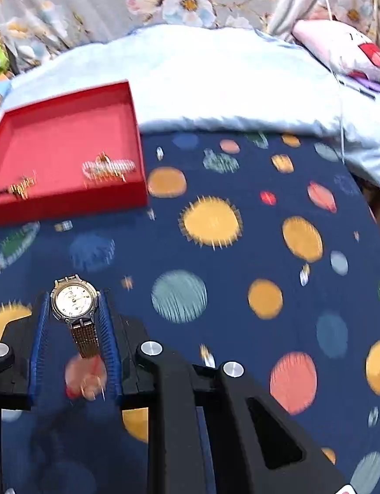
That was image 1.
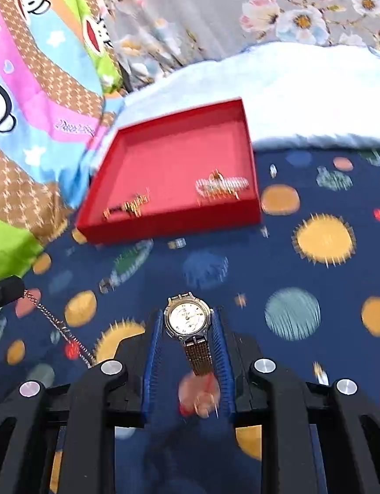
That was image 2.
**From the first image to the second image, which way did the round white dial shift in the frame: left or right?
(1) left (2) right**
2

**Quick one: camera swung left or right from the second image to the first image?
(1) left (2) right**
2

